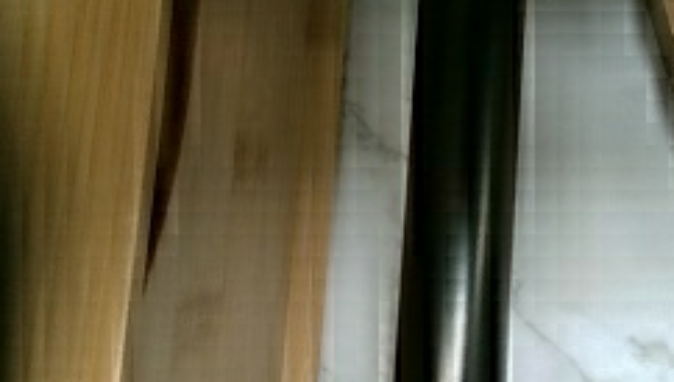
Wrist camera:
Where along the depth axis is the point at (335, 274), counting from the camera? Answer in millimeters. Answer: Around 233 millimeters.
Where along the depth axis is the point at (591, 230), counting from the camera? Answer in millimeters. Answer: Around 215 millimeters.
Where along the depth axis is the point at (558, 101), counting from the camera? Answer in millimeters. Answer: Around 218 millimeters.
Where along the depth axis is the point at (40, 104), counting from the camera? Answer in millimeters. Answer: Around 137 millimeters.
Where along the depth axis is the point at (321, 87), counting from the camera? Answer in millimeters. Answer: Around 230 millimeters.
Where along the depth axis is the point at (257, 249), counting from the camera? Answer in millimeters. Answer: Around 195 millimeters.
